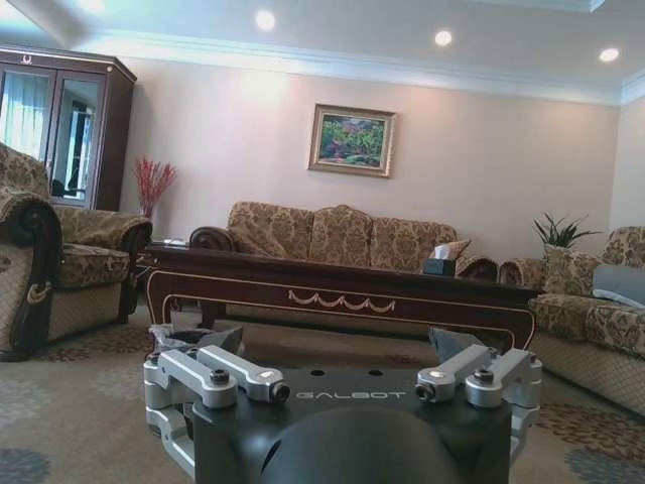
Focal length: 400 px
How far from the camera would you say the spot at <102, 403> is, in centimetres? 123.7 centimetres
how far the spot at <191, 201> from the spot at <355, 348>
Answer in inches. 88.1 inches
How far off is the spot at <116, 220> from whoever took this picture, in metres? 2.292 metres
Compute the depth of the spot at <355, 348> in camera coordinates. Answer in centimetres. 239.6 centimetres
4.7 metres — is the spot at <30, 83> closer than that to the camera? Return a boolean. true
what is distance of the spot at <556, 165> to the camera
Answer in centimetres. 374.9 centimetres
